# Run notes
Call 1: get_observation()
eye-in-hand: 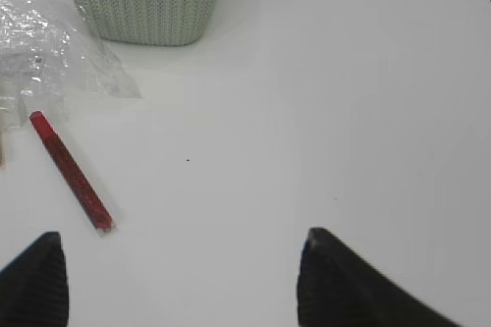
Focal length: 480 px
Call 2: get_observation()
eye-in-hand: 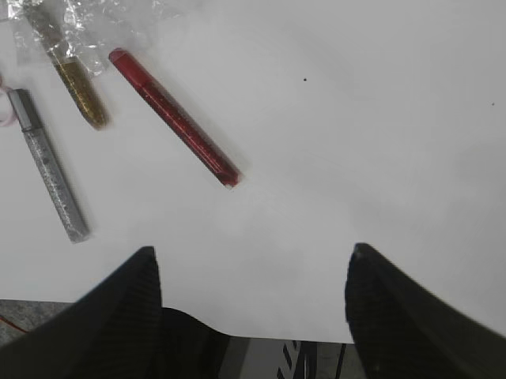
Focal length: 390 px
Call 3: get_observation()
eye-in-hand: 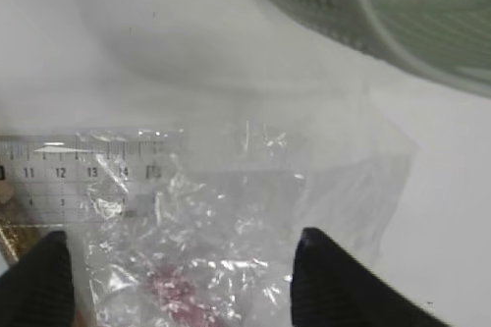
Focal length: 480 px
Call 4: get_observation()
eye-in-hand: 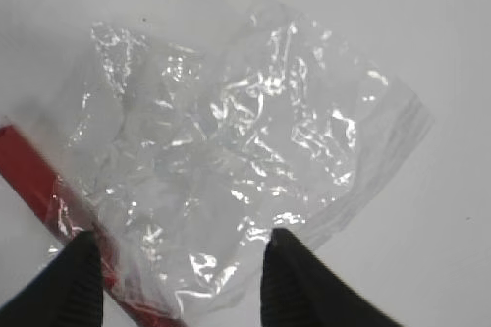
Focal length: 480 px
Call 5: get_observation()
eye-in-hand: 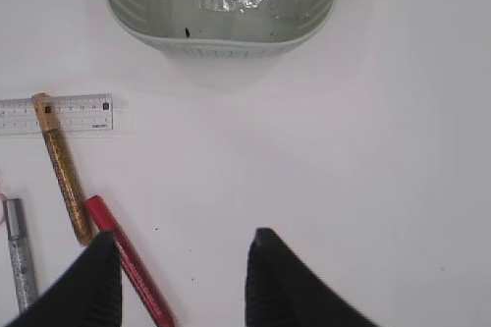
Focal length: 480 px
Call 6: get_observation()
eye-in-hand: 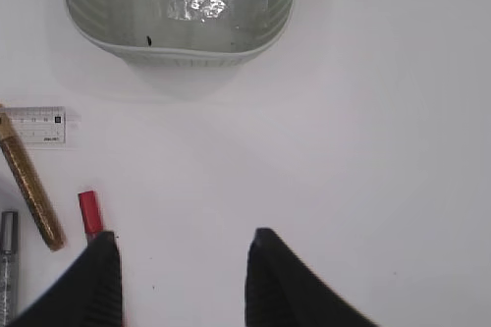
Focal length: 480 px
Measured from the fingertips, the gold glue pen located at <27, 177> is 29.1 centimeters away.
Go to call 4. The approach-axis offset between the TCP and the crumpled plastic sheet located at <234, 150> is 7.4 centimeters.
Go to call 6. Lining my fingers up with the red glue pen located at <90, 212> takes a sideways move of 6.8 centimeters to the left.
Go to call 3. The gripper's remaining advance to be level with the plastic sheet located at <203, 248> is 5.8 centimeters.
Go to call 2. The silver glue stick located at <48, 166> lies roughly 25.1 centimeters from the fingertips.
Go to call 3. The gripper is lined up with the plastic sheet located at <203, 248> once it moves 1.0 centimeters to the right and 4.6 centimeters down.
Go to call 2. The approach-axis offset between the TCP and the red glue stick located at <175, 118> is 17.5 centimeters.
